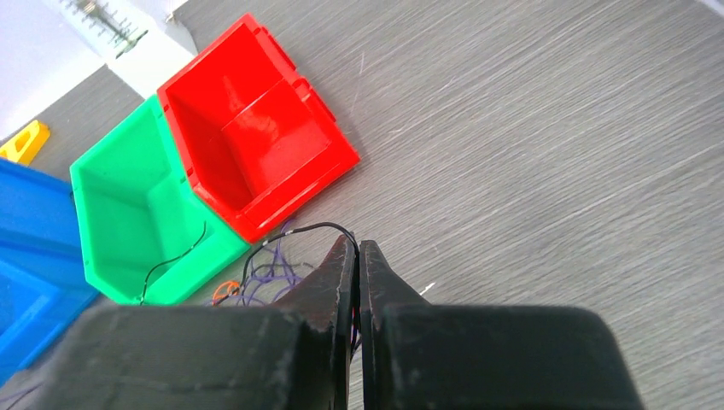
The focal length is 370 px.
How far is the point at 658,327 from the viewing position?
0.708 ft

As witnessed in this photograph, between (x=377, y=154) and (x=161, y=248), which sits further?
(x=161, y=248)

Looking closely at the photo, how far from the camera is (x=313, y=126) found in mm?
366

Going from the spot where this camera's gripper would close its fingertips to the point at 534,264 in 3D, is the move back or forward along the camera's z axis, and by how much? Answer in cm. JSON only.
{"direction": "forward", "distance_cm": 10.3}

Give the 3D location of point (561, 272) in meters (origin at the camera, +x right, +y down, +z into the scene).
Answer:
(0.131, 0.044, 0.245)

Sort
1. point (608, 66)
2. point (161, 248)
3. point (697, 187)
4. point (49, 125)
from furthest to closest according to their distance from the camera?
1. point (49, 125)
2. point (161, 248)
3. point (608, 66)
4. point (697, 187)

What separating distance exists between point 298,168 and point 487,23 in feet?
0.71

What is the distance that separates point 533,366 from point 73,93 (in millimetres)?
768

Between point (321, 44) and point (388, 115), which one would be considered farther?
point (321, 44)

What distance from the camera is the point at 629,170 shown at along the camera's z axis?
0.25 meters

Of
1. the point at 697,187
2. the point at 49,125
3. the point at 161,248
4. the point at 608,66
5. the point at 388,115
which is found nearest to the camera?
the point at 697,187

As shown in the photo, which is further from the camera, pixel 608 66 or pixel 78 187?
pixel 78 187

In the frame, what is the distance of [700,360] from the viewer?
8.05 inches

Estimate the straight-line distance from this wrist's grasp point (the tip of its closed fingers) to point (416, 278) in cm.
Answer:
14.3

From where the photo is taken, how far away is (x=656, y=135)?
25.0cm

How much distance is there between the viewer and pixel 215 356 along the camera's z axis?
0.03 metres

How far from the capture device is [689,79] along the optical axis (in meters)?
0.26

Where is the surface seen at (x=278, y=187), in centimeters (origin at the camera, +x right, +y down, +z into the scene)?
(-7.0, -1.5, 30.3)

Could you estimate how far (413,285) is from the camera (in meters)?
0.28

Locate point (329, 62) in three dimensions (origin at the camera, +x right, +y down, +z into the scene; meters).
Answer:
(-0.037, -0.153, 0.393)

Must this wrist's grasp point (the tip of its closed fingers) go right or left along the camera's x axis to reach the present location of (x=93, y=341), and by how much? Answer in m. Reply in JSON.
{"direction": "left", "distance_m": 0.021}

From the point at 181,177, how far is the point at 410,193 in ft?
0.62

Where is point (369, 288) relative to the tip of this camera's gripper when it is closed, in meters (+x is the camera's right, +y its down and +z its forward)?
(0.004, 0.004, -0.056)

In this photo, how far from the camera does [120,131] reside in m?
0.36

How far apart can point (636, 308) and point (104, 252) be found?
1.345ft

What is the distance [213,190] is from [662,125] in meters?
0.33

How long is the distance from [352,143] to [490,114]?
12.4cm
